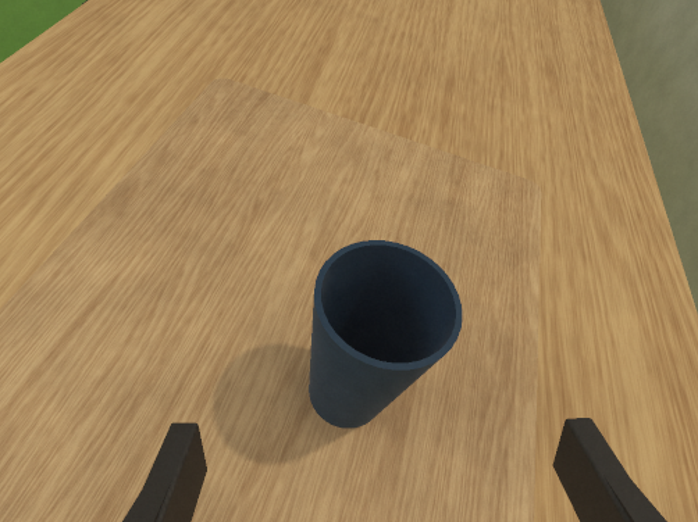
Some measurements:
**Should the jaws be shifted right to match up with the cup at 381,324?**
Yes.

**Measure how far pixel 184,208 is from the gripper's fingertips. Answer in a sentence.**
It's 27.5 centimetres.

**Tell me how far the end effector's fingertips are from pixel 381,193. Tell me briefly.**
Approximately 29.5 centimetres.

